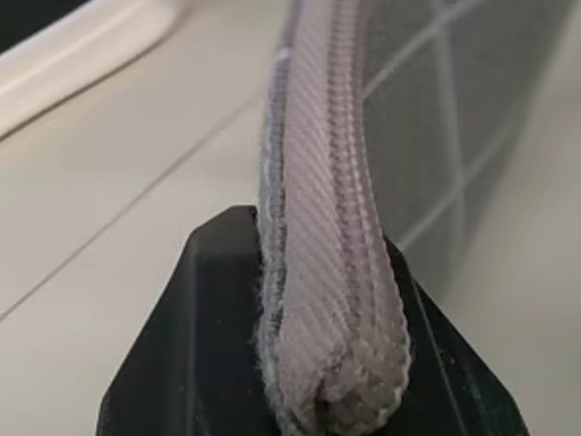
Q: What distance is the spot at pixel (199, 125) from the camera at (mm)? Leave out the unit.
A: 310
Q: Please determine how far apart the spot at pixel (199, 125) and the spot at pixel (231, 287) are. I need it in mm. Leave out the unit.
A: 247
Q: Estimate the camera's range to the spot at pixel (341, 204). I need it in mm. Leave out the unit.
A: 66
